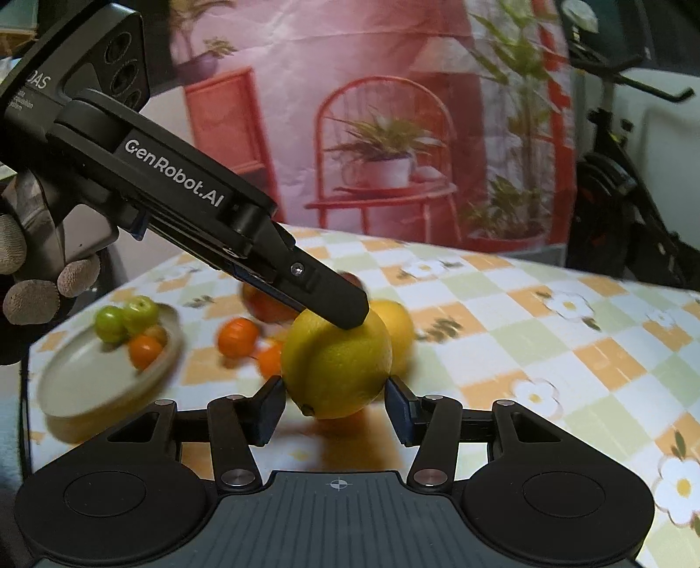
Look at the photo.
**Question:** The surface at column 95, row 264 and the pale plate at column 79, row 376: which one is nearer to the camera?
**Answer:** The surface at column 95, row 264.

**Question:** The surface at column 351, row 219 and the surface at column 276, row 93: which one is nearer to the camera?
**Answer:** The surface at column 276, row 93.

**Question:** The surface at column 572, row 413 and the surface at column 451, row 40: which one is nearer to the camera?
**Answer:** The surface at column 572, row 413.

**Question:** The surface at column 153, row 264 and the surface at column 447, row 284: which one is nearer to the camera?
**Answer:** The surface at column 447, row 284.

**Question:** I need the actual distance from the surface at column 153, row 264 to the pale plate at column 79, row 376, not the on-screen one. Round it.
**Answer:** Approx. 44 inches.

